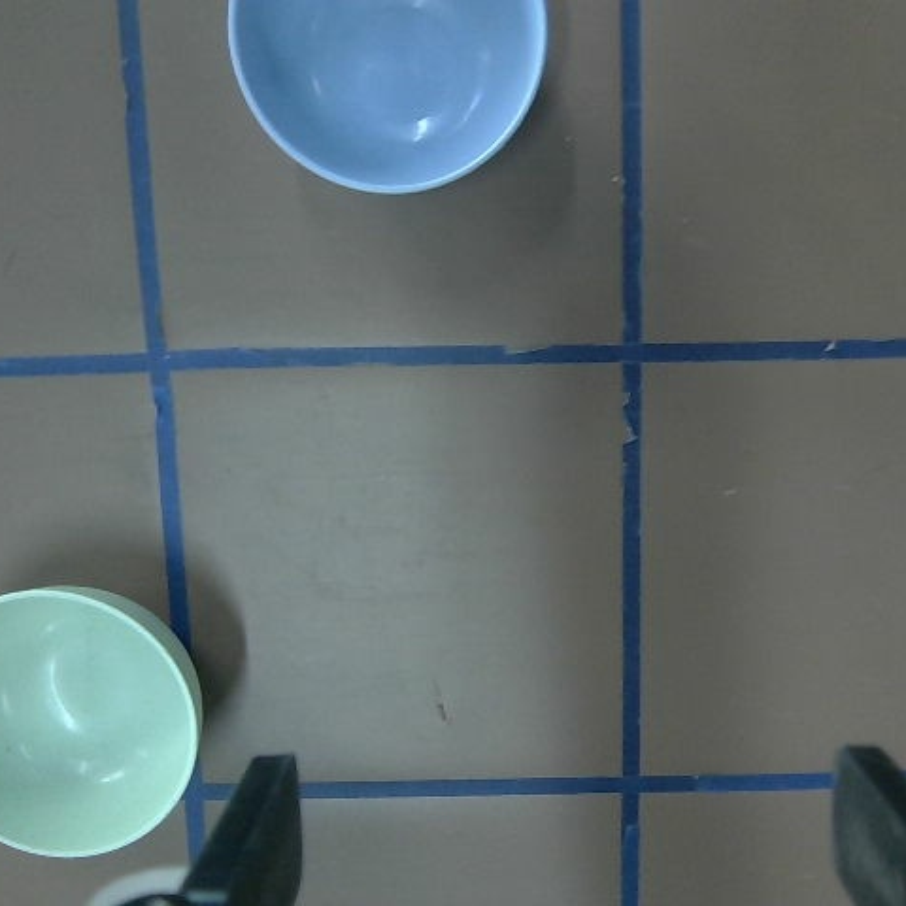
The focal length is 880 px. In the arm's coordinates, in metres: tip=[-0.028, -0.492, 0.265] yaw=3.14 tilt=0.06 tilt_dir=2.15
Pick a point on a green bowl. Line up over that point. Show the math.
Green bowl: pixel (57, 703)
Spot straight below the gripper: (500, 471)
Gap right in the image ≈ -0.238 m
Gap up in the image ≈ -0.116 m
Image right, in the arm's axes = (cos(yaw), sin(yaw)) = (cos(3.14), sin(3.14)) = (-1.000, 0.002)
Image up, in the arm's axes = (-sin(yaw), cos(yaw)) = (-0.002, -1.000)
Move = gap right × image right + gap up × image up = -0.238 × (-1.000, 0.002) + (-0.116) × (-0.002, -1.000) = (0.238, 0.116) m
New position = tip + move = (-0.028, -0.492) + (0.238, 0.116) = (0.210, -0.376) m
Distance to move = √(0.238² + 0.116²) = 0.265 m
Lined up before the move (within 0.02 m)? 0.265 ≥ 0.02, so no
